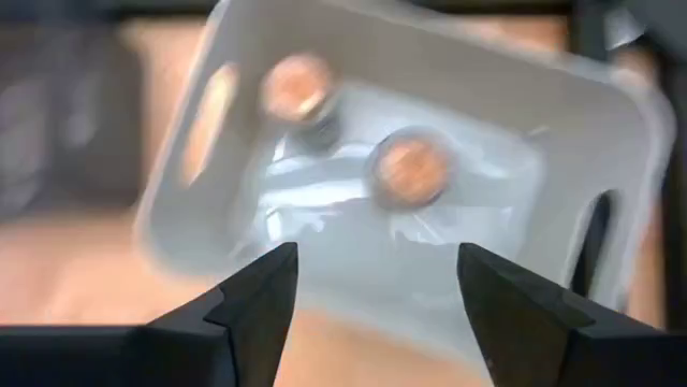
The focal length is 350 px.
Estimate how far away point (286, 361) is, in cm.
21.7
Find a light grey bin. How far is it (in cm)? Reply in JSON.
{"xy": [556, 134], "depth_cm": 18.7}
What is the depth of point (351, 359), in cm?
21.5
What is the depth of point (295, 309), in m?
0.22
